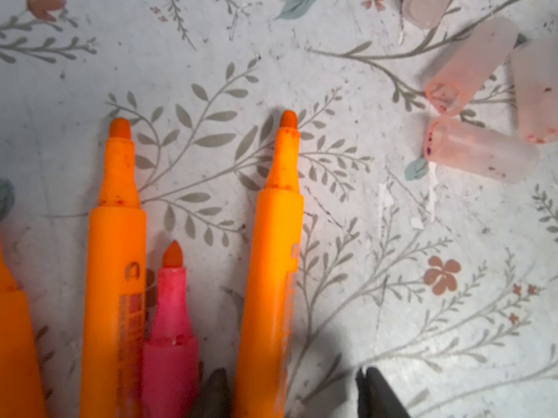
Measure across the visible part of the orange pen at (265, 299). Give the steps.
True size ≈ 1.3 cm
Edge pixels: (245, 297), (291, 302)
Size in the image = sqrt((291 - 245)^2 + (302 - 297)^2) = 46 px
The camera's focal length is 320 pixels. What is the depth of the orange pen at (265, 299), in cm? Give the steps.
Distance = focal length * true size / size in the image = 320 * 1.3 / 46 = 9.0 cm
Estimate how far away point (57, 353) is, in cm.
9.0
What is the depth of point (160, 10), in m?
0.106
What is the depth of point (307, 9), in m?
0.115
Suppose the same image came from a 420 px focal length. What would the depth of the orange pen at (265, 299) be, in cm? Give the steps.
Distance = focal length * true size / size in the image = 420 * 1.3 / 46 = 11.9 cm
